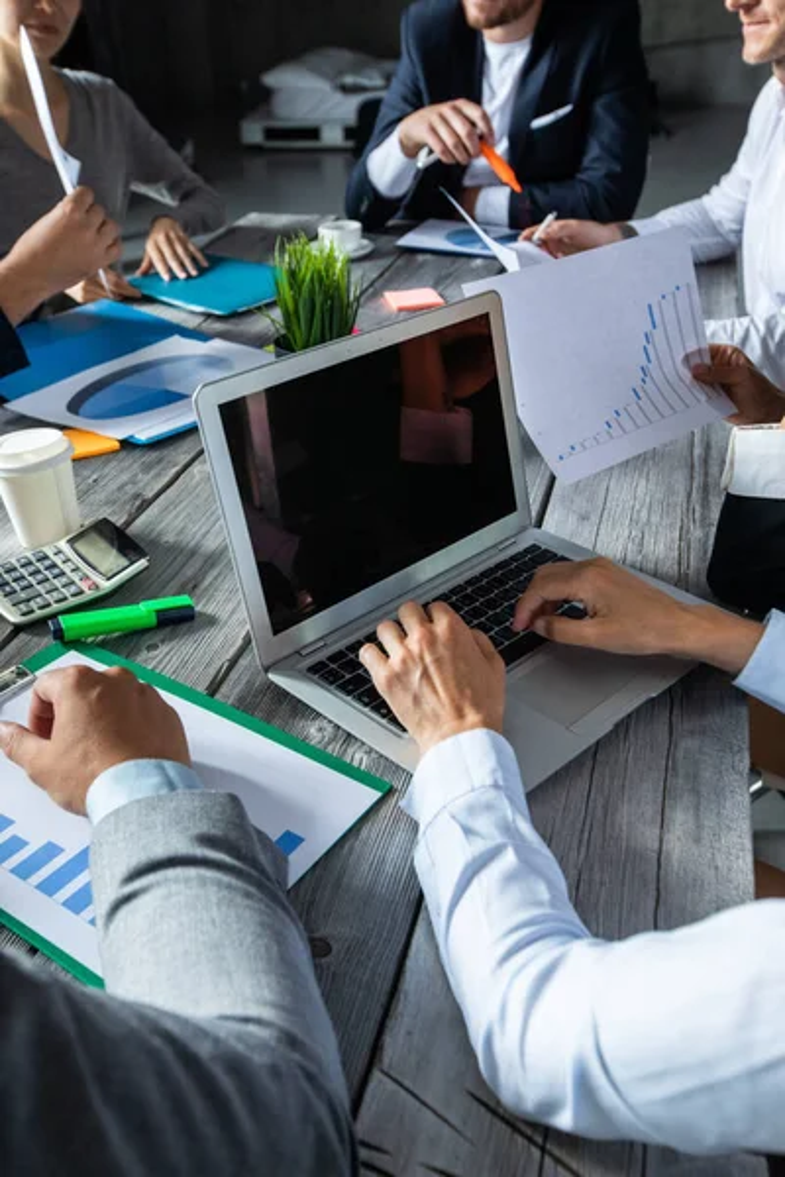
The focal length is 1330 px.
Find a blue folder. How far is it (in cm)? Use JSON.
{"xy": [216, 287], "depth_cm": 175.5}
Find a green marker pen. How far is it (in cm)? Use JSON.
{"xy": [124, 618], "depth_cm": 107.9}
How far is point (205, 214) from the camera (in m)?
2.006
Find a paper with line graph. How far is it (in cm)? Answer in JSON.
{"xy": [607, 352], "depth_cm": 126.2}
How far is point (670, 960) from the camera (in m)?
0.751
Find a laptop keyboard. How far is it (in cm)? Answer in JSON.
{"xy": [477, 614], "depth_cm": 108.5}
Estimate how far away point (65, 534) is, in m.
1.195
